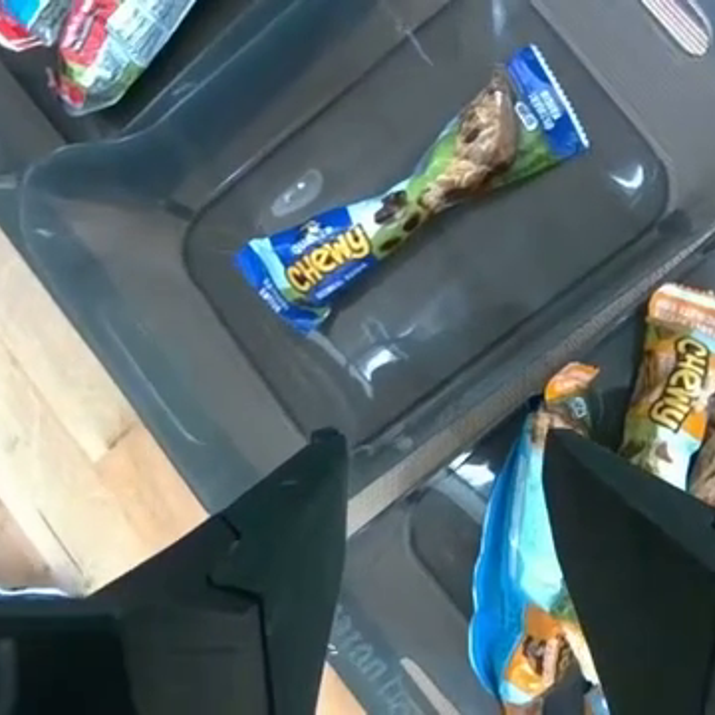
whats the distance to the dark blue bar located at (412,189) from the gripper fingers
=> 13.5 centimeters.
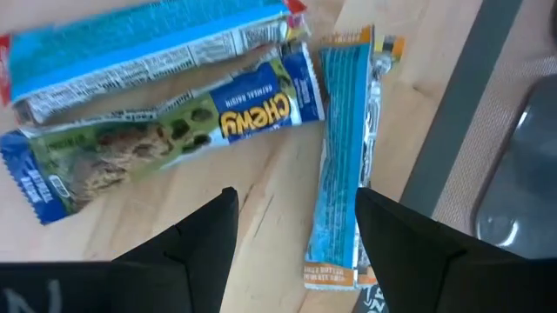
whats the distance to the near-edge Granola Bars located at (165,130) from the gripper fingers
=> 6.3 centimeters.
